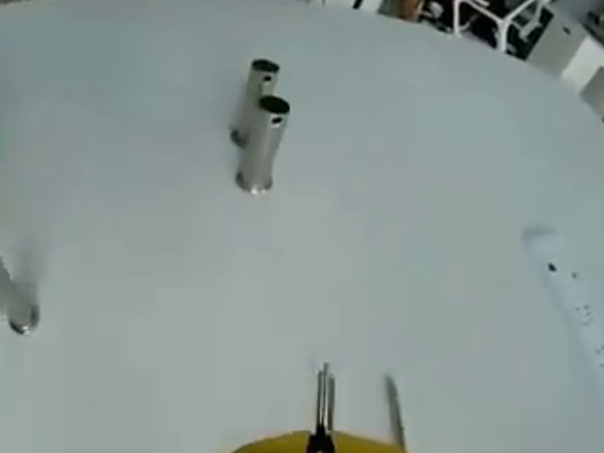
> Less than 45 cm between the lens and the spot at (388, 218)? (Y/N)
Y
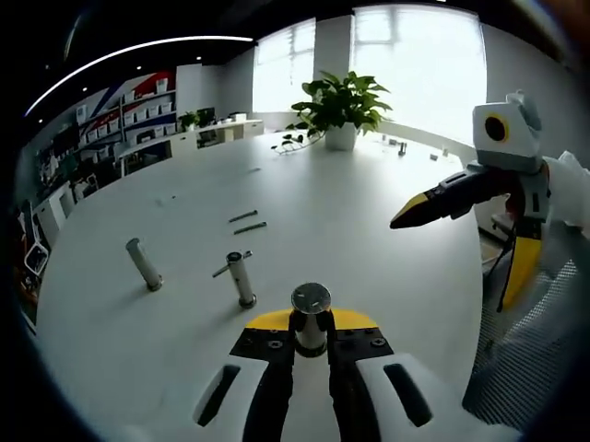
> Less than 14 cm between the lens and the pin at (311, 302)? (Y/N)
Y
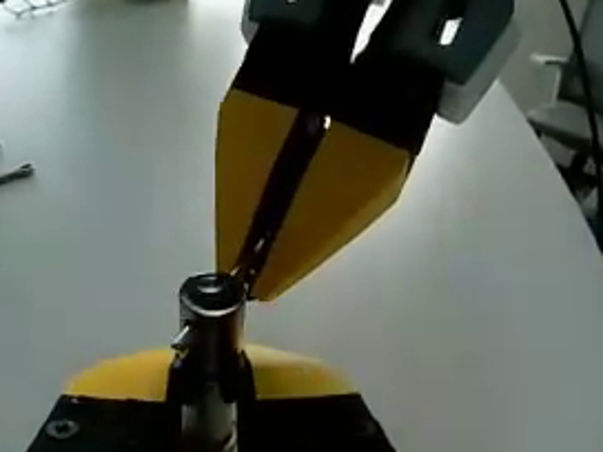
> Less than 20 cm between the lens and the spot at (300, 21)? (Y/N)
Y
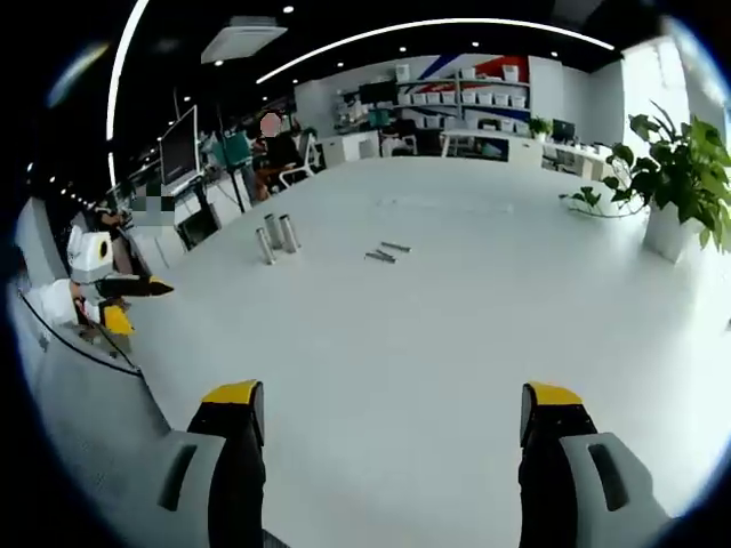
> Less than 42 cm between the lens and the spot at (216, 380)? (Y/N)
Y
